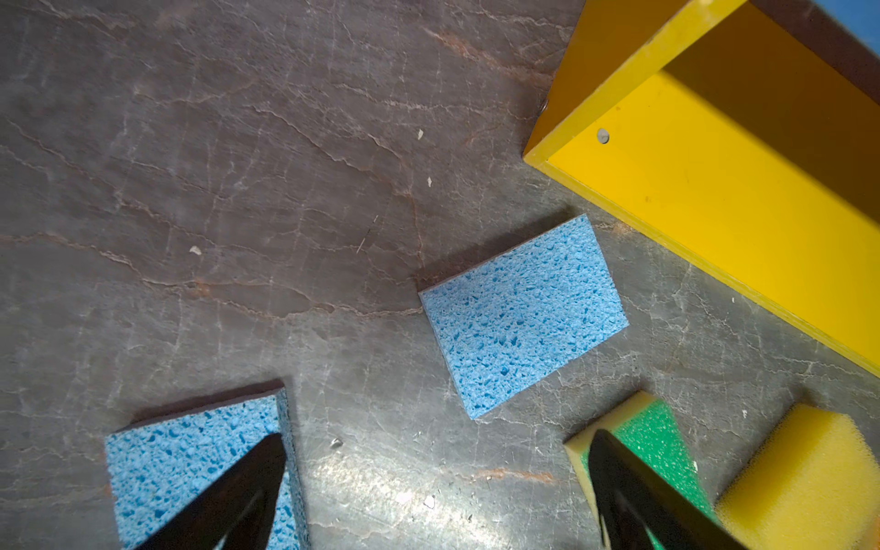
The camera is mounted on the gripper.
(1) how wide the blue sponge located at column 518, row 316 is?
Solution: Just about 2.9 inches.
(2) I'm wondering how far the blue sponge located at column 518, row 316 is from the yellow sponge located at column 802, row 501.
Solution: Somewhere around 9.0 inches.
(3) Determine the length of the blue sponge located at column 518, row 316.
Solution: Best guess, 4.7 inches.
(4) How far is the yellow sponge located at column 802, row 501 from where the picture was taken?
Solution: Roughly 8.1 inches.
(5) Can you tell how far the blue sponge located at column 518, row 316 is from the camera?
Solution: It's about 7.4 inches away.
